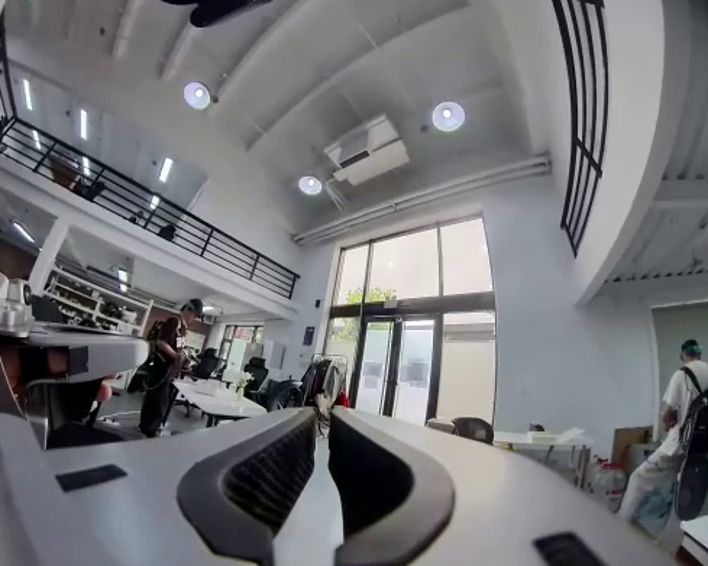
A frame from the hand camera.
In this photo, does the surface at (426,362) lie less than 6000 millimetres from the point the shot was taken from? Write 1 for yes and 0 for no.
1

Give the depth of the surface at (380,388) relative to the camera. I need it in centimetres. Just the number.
385.0

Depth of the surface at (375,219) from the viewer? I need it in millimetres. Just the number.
5095

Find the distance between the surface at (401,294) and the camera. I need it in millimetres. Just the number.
4388

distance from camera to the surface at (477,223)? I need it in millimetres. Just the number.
4067

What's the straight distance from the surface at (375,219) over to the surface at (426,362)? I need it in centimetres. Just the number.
331.1

